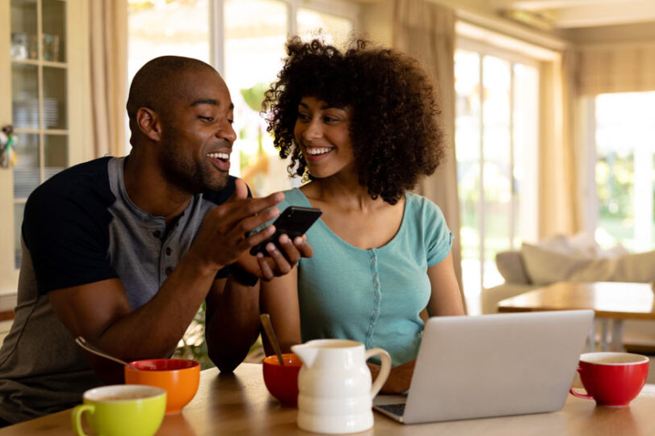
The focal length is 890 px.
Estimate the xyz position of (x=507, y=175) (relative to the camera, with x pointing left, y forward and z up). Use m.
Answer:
(-1.66, 8.23, 0.39)

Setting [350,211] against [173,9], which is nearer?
[350,211]

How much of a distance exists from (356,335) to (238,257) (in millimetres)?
496

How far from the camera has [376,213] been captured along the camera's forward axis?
2.09m

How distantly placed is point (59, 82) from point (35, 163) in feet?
1.07

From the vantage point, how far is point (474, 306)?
24.2 feet

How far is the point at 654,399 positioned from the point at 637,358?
0.08 m

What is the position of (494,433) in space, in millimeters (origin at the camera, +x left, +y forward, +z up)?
(-231, 1228, -297)

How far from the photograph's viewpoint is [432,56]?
6.08 m

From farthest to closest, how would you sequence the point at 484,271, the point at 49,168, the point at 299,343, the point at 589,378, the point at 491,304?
the point at 484,271 → the point at 491,304 → the point at 49,168 → the point at 299,343 → the point at 589,378

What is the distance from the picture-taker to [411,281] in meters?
1.95

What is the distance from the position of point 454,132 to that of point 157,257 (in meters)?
4.79

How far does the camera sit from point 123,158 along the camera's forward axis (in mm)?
1904

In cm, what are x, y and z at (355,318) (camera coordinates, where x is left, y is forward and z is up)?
(-6, 190, -21)

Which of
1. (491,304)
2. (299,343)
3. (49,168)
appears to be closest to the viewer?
(299,343)

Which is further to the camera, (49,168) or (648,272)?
(648,272)

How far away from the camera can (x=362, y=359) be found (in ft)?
4.05

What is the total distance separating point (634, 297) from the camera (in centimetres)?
380

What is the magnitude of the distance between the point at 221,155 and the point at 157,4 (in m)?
2.72

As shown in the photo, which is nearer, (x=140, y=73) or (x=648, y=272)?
(x=140, y=73)

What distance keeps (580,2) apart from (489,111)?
1305mm

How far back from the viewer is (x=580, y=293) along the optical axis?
12.9 ft

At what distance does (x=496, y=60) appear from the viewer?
26.5 ft
